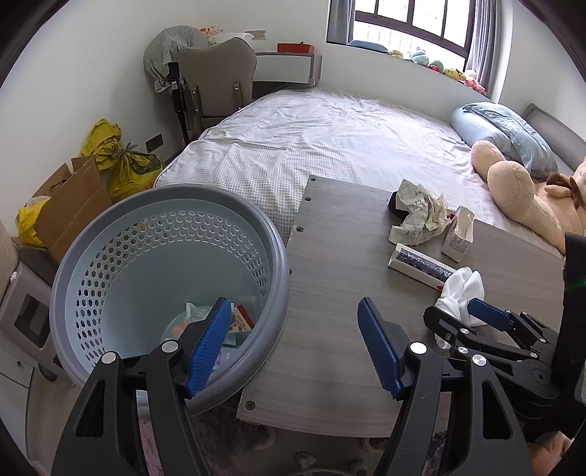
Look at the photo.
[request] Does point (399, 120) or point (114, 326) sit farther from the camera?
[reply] Point (399, 120).
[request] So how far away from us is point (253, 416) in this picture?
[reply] Around 129mm.
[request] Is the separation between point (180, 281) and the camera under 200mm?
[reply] No.
